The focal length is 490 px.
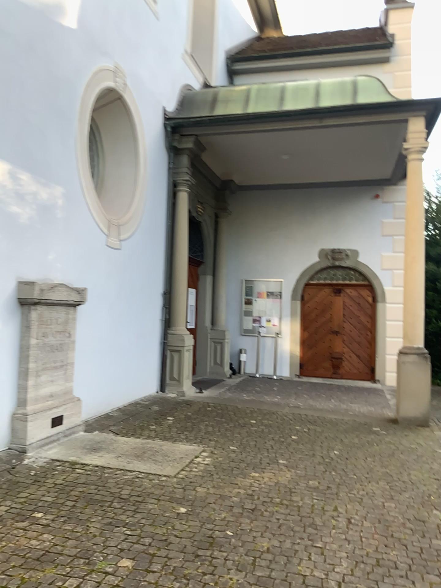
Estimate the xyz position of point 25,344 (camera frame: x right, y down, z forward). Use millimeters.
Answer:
(-1919, 562, 4816)

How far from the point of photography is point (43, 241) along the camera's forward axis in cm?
497

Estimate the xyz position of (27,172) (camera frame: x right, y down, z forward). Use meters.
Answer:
(-1.86, -1.12, 4.73)

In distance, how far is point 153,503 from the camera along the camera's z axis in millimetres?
3521

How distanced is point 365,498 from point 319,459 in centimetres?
108

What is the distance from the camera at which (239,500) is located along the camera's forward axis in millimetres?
3635

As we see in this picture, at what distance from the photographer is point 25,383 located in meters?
4.80

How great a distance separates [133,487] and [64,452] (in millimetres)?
1073

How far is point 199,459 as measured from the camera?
4.63 meters

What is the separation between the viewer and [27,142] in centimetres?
472

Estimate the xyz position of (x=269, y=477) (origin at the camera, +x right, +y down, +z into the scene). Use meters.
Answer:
(0.43, 1.65, 4.22)

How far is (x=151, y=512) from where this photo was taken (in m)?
3.35

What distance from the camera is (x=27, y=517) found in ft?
10.4

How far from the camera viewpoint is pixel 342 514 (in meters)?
3.42

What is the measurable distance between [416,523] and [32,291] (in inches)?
152
